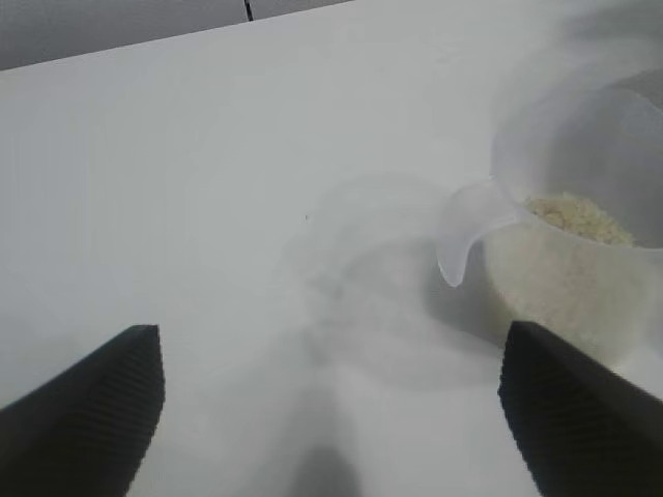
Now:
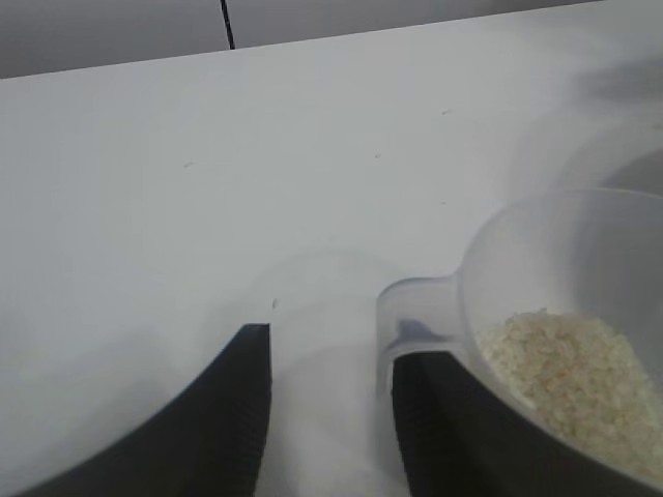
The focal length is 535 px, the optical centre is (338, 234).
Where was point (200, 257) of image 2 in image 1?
[244, 190]
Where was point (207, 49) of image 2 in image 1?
[227, 23]
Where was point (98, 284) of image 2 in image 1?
[165, 214]
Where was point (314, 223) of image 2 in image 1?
[334, 158]
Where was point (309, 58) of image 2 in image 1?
[319, 23]
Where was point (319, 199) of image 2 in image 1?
[337, 139]
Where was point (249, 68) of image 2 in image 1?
[267, 36]
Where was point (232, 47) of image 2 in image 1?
[250, 18]
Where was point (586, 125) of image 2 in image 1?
[564, 63]
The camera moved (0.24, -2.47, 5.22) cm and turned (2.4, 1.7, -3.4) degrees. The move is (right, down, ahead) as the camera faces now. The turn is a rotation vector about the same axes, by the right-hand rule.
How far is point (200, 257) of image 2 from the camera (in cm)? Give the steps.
Match in image 1: (244, 190)
Lens distortion: small
Corrected for the turn = (244, 190) rotated by (-2.4, -1.7, 3.4) degrees = (230, 206)
Parallax in y = 206 − 257 = -51 px
Pixels from centre = 206 − 234 = -28 px
Depth = (focal length × move down − pixels from centre × move ahead) ÷ parallax = (535 × (-2.47) − (-28) × 5.22) ÷ (-51) = (-1321.45 − (-146.16)) ÷ (-51) = -1175.29 ÷ (-51) = 23.0 cm
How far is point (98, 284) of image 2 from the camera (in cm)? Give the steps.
Match in image 1: (165, 214)
Lens distortion: small
Corrected for the turn = (165, 214) rotated by (-2.4, -1.7, 3.4) degrees = (148, 226)
Parallax in y = 226 − 284 = -58 px
Pixels from centre = 226 − 234 = -8 px
Depth = (focal length × move down − pixels from centre × move ahead) ÷ parallax = (535 × (-2.47) − (-8) × 5.22) ÷ (-58) = (-1321.45 − (-41.76)) ÷ (-58) = -1279.69 ÷ (-58) = 22.1 cm
